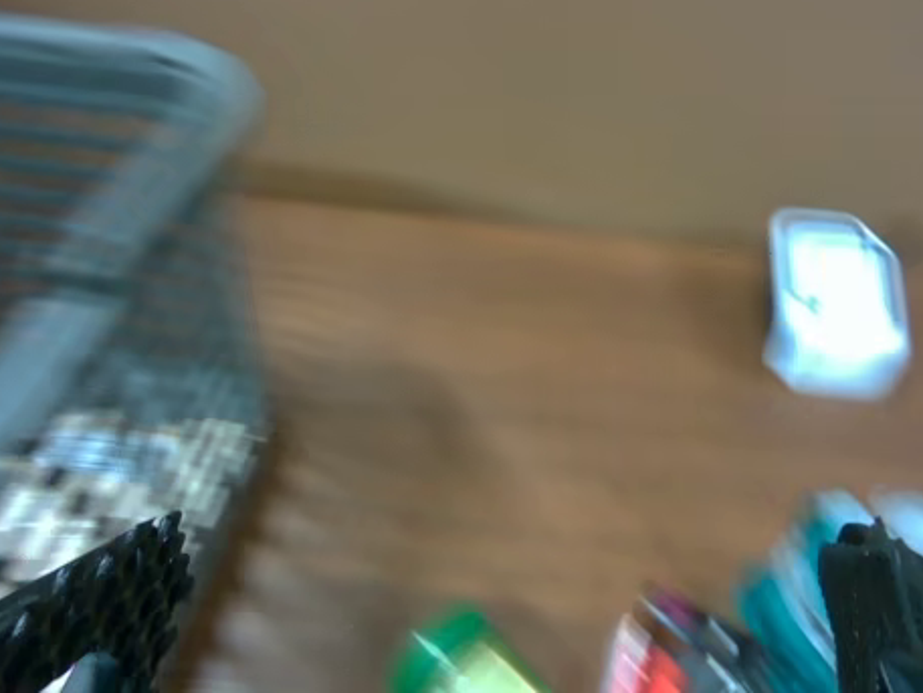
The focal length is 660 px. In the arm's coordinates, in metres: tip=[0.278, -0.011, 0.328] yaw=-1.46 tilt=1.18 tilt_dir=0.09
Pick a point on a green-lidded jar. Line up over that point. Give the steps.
Green-lidded jar: pixel (455, 661)
Where the gripper would land: below the image
Gap right in the image ≈ -0.014 m
Gap up in the image ≈ 0.058 m
Image right, in the arm's axes = (cos(yaw), sin(yaw)) = (cos(-1.46), sin(-1.46)) = (0.111, -0.994)
Image up, in the arm's axes = (-sin(yaw), cos(yaw)) = (0.994, 0.111)
Move = gap right × image right + gap up × image up = -0.014 × (0.111, -0.994) + 0.058 × (0.994, 0.111) = (0.056, 0.020) m
Goal = tip + move = (0.278, -0.011) + (0.056, 0.020) = (0.334, 0.009) m
Distance to move = √(0.056² + 0.020²) = 0.059 m
Lined up before the move (within 0.02 m)? 0.059 ≥ 0.02, so no
